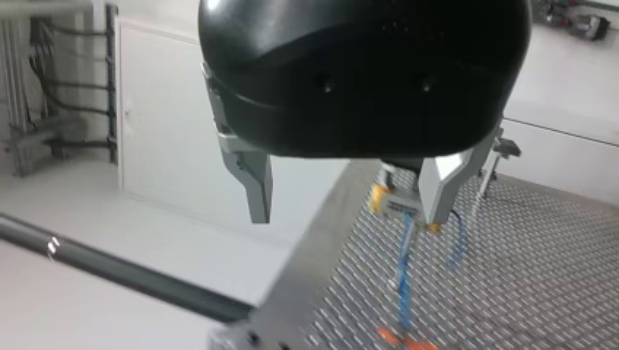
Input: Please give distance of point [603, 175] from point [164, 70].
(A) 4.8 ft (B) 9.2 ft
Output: (A) 4.8 ft
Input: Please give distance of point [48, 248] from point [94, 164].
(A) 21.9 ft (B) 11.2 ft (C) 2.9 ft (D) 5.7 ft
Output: (D) 5.7 ft
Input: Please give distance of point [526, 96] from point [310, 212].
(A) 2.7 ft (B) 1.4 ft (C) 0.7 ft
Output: (A) 2.7 ft
